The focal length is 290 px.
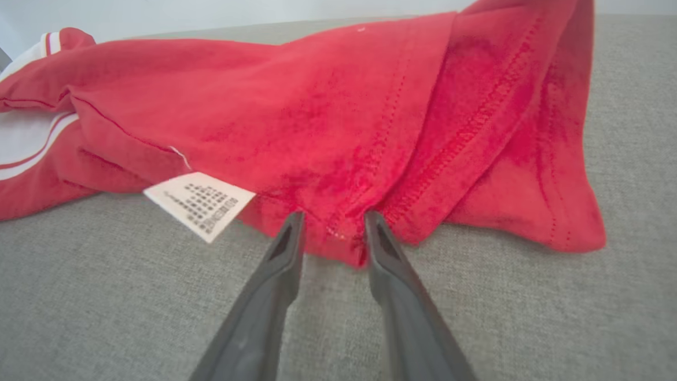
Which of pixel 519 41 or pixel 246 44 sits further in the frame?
pixel 246 44

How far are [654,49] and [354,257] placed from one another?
10.02 inches

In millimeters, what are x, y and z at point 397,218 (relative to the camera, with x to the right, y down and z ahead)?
(22, 11, 106)

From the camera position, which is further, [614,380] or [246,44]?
[246,44]

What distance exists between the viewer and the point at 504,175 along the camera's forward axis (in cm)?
10.8

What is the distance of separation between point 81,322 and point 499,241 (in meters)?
0.184

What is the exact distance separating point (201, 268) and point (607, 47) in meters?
0.287

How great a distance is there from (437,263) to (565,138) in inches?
2.85

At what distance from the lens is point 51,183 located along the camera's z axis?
6.54 inches

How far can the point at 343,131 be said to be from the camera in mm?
111

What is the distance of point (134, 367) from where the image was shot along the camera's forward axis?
0.110 m

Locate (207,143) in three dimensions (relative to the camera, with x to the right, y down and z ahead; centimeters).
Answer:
(-5.4, -1.9, 11.9)

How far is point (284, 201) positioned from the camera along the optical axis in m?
0.114

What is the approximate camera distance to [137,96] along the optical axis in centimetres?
15.0

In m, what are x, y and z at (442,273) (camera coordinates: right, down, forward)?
(0.040, 0.032, 0.108)

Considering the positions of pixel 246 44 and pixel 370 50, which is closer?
pixel 370 50

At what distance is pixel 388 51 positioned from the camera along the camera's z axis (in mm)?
111

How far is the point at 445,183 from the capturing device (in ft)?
0.345

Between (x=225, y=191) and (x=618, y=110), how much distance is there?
0.198 meters

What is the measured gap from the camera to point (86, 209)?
0.541 feet

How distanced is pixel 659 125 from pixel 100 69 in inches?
11.93
